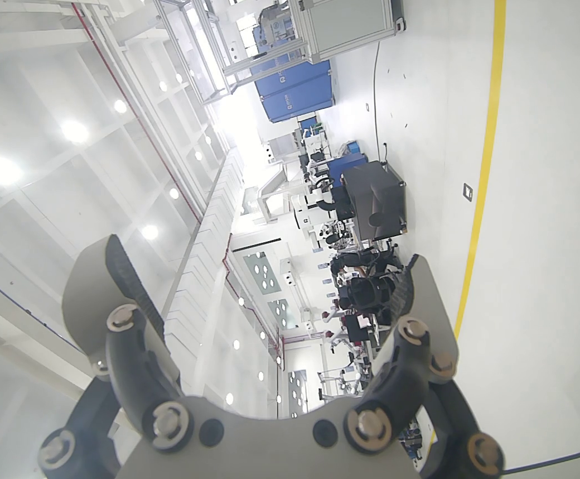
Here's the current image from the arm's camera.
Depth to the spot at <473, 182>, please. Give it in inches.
66.5in.
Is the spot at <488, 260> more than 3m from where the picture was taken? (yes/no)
No.
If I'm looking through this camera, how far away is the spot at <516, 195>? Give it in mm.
1299mm.
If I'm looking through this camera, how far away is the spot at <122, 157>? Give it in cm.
459.8cm.
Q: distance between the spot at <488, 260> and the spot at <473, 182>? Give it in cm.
50.1cm.
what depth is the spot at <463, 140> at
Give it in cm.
168.6cm.
